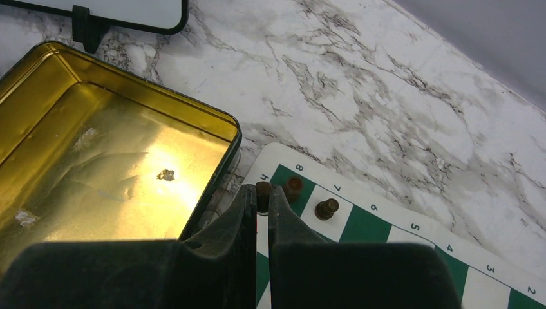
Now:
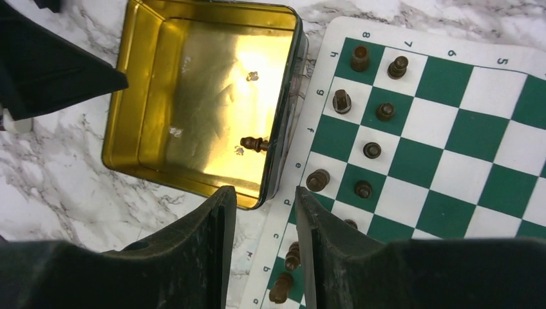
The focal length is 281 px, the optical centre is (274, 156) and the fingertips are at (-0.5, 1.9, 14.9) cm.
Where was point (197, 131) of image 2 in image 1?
[61, 224]
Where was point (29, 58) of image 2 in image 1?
out of view
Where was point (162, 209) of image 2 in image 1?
out of view
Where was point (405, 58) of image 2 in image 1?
[337, 202]
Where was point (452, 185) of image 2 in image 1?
out of view
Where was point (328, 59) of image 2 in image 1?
[257, 180]
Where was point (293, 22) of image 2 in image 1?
[231, 133]
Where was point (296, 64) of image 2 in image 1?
[223, 177]
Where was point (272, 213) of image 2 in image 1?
out of view
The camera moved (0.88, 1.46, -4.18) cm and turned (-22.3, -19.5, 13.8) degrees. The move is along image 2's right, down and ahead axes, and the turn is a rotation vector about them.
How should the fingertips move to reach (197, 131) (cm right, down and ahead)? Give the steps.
Same point in image 1: (61, 224)
Lens distortion: small, but there's too little parallax to triangulate reliably
Estimated depth ≈ 30.2 cm
Right of the camera = (x - centre x) * depth / focal length = (197 - 274) * 30.2 / 281 = -8.3 cm
Down from the camera = (y - centre y) * depth / focal length = (131 - 156) * 30.2 / 281 = -2.7 cm
Offset = (right, down, depth) - fingertips = (-8.3, -2.7, 30.2) - (-0.5, 1.9, 14.9) = (-7.8, -4.6, 15.3) cm
Between the fingers? no
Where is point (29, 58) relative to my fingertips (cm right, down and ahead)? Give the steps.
Same point in image 1: out of view, so can't triangulate
Estimated depth ≈ 19.4 cm
Right of the camera ≈ -17.2 cm
Down from the camera ≈ -6.9 cm
Offset = (right, down, depth) - fingertips = (-17.2, -6.9, 19.4) - (-0.5, 1.9, 14.9) = (-16.7, -8.8, 4.5) cm
Between the fingers? no
